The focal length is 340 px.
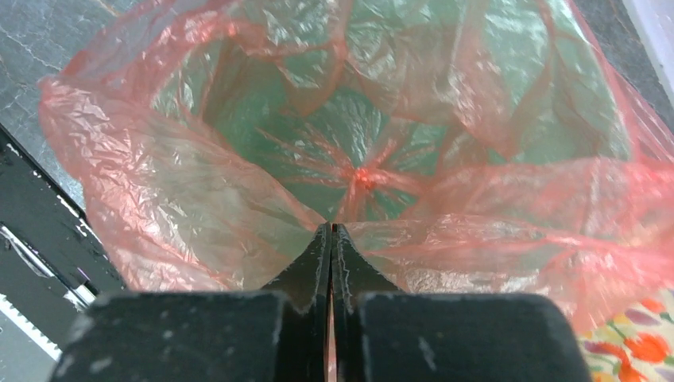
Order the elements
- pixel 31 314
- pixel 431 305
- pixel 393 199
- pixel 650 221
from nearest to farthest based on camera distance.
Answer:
pixel 431 305
pixel 650 221
pixel 393 199
pixel 31 314

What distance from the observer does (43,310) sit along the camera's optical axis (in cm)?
37.7

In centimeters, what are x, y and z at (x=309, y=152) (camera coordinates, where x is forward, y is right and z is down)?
(30.4, -2.3, -3.5)

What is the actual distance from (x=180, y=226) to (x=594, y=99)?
0.698 feet

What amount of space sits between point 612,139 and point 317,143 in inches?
8.07

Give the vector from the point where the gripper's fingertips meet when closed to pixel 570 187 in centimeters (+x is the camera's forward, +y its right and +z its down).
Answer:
(2.7, 12.3, -1.9)

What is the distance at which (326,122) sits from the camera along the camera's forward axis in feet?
0.996

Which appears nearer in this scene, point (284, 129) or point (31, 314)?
point (284, 129)

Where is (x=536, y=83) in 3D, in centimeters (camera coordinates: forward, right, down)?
(18.2, 10.7, -5.8)

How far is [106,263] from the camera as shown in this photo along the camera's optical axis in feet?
1.268

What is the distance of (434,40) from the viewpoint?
0.178m

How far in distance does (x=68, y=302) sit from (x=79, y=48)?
0.276 metres

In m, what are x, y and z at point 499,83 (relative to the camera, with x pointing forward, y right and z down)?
(0.183, 0.088, -0.058)

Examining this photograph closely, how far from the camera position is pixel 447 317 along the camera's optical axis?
1.24 inches

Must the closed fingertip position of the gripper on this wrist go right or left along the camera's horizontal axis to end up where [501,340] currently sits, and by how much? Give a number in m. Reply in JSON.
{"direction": "right", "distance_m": 0.016}

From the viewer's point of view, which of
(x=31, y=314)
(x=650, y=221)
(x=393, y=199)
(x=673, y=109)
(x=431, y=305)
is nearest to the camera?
(x=431, y=305)

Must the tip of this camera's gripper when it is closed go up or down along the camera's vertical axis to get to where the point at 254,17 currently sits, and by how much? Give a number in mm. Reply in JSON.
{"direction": "up", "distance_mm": 90}

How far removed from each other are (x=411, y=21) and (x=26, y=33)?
40.1cm

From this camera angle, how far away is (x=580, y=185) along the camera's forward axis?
17.5 cm

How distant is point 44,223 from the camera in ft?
1.212

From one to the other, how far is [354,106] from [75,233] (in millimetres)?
337

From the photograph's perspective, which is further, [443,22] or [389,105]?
[389,105]

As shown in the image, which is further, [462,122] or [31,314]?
[31,314]

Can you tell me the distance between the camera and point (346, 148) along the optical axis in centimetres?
30.4

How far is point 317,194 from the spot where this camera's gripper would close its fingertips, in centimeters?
15.6

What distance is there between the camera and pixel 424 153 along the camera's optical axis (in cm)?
28.4
